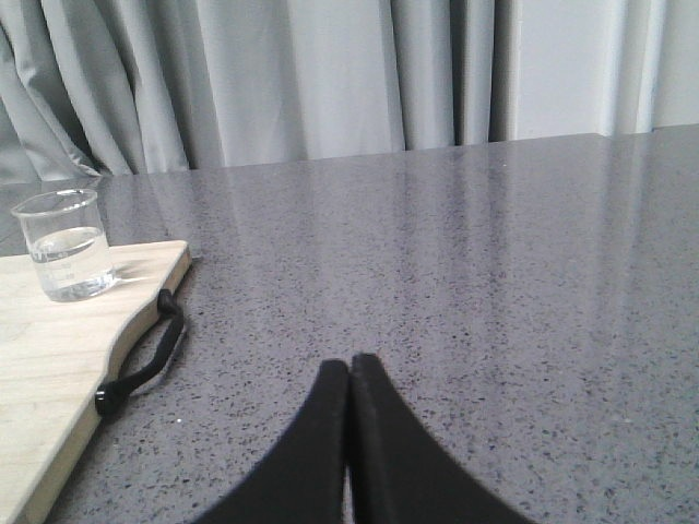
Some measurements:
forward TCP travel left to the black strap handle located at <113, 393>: 121 mm
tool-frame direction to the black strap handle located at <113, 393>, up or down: down
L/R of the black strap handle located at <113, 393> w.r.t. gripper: left
